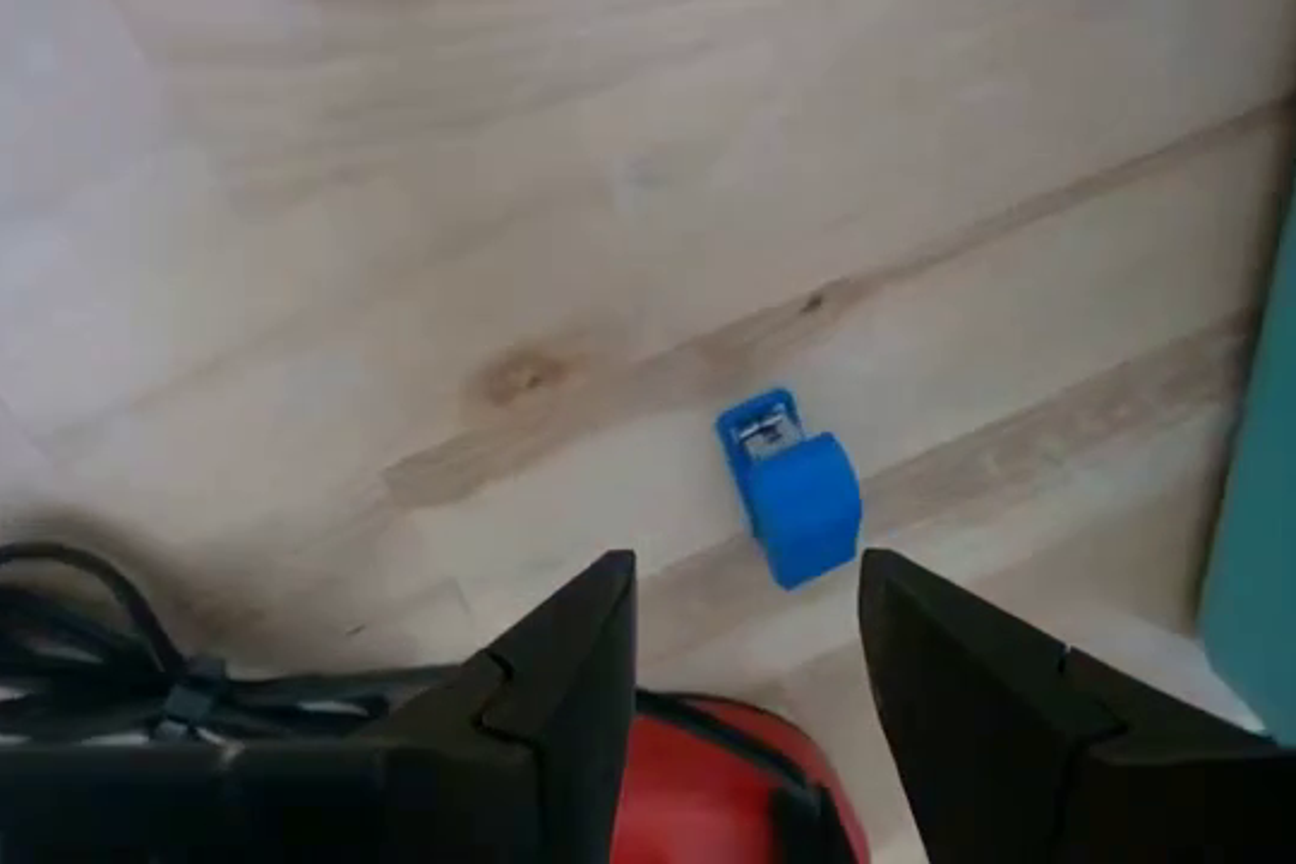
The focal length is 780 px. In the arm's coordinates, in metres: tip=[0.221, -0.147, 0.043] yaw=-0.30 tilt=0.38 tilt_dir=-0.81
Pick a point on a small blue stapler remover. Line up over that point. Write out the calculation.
Small blue stapler remover: at (788, 490)
Spot straight below the gripper: (643, 418)
Offset right in the picture ≈ 0.022 m
Offset up in the picture ≈ -0.009 m
Picture right, in the arm's axes = (cos(yaw), sin(yaw)) = (cos(-0.30), sin(-0.30)) = (0.955, -0.296)
Picture up, in the arm's axes = (-sin(yaw), cos(yaw)) = (0.296, 0.955)
Move = offset right × picture right + offset up × picture up = 0.022 × (0.955, -0.296) + (-0.009) × (0.296, 0.955) = (0.018, -0.015) m
Goal = tip + move = (0.221, -0.147) + (0.018, -0.015) = (0.239, -0.162) m
Length of the move = √(0.018² + (-0.015)²) = 0.023 m
Lined up already (within 0.02 m)? 0.023 ≥ 0.02, so no
